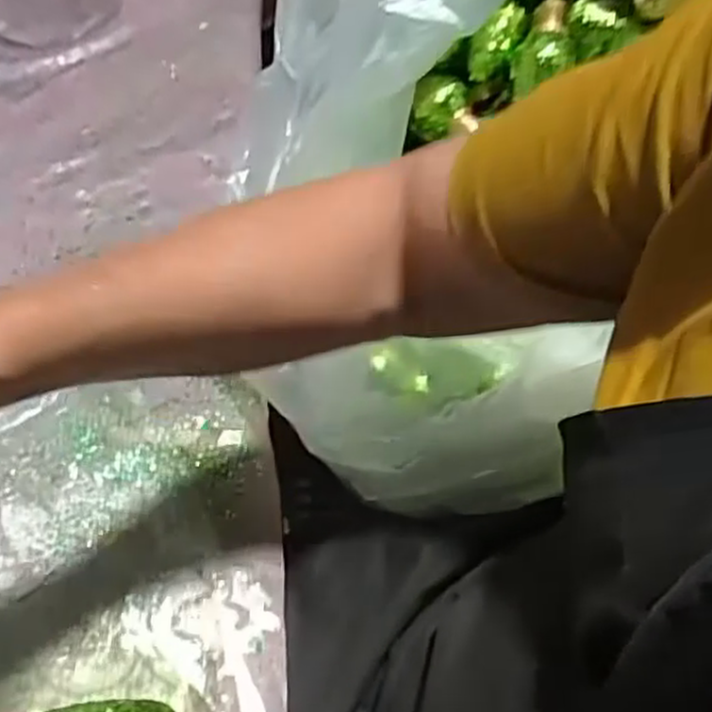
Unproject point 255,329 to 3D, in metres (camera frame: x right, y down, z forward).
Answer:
(-0.043, -0.008, 0.306)

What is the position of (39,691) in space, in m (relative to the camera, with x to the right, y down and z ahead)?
(-0.173, 0.183, 0.366)

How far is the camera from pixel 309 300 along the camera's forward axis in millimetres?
312

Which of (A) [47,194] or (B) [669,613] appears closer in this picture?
(B) [669,613]

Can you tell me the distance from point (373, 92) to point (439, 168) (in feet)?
0.677

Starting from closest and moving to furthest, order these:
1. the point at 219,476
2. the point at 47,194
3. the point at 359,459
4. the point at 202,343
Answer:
the point at 202,343, the point at 359,459, the point at 219,476, the point at 47,194

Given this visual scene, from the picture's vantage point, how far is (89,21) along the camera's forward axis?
2.396ft

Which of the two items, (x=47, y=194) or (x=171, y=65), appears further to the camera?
(x=171, y=65)

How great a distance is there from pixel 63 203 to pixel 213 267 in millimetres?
352

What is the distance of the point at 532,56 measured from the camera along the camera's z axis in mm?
684

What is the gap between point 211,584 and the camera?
412 millimetres

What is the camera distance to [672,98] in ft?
0.815

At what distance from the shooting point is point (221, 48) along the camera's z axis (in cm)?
73.3

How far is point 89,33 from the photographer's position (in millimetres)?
728

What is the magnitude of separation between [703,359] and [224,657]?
0.283 meters

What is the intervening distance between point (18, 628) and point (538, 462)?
0.294 meters

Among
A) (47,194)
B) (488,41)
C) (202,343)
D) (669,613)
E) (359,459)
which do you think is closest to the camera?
(669,613)

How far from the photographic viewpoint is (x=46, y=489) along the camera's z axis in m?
0.437

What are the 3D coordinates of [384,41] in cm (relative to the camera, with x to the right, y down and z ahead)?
(1.1, -19.5, 54.2)

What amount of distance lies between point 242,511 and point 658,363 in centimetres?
27.0

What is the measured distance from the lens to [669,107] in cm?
24.8

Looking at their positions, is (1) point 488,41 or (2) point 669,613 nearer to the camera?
(2) point 669,613

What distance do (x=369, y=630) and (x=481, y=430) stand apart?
0.383ft
